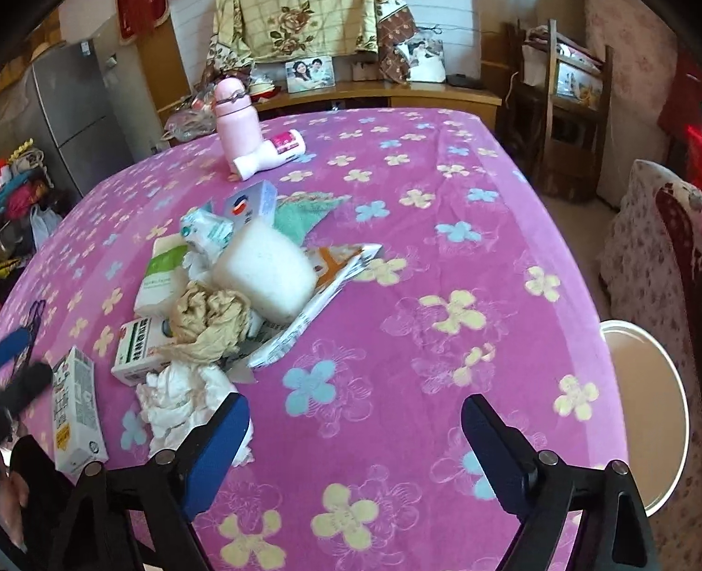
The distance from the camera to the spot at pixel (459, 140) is 45cm.
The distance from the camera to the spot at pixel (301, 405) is 17cm.
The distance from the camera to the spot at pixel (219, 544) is 10cm.
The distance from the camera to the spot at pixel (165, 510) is 4cm.
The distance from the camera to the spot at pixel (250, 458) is 14cm.
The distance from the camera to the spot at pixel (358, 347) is 19cm.
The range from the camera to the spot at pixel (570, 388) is 15cm.
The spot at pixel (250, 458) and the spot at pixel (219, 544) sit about 7cm from each other.
